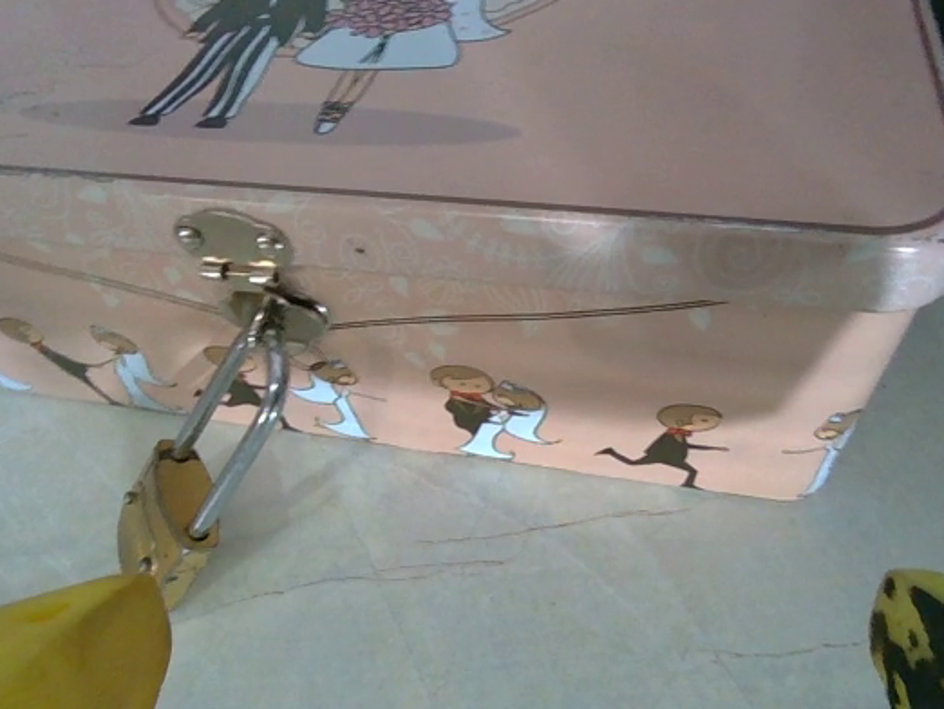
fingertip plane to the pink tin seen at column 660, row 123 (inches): 2.3
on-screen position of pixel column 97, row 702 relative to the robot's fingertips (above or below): below
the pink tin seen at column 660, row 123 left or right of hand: right
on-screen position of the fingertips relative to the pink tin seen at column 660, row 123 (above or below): below
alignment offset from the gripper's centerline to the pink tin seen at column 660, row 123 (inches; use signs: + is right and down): (1.0, -2.1)
